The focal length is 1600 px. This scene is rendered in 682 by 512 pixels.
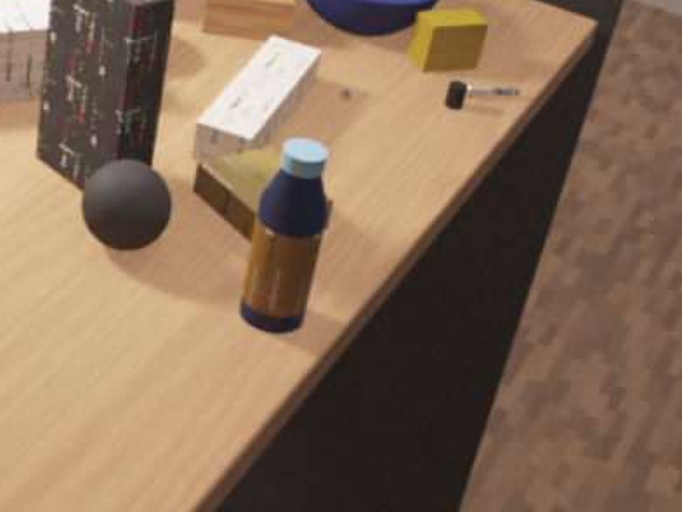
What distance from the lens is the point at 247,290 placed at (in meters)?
1.12

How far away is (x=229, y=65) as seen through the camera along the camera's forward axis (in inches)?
57.55

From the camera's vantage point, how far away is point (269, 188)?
1.08 meters

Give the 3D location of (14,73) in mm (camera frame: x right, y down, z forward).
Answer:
(-269, -151, 1314)

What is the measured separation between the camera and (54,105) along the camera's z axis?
1225 mm

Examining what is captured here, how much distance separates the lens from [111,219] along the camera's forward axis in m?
1.14

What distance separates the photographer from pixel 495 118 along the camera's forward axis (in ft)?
4.83

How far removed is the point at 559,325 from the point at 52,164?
1826 millimetres

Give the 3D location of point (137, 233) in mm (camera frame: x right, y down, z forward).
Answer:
(-146, -16, 1144)

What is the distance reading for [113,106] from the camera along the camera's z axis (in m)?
1.18

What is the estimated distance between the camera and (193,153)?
4.279 feet
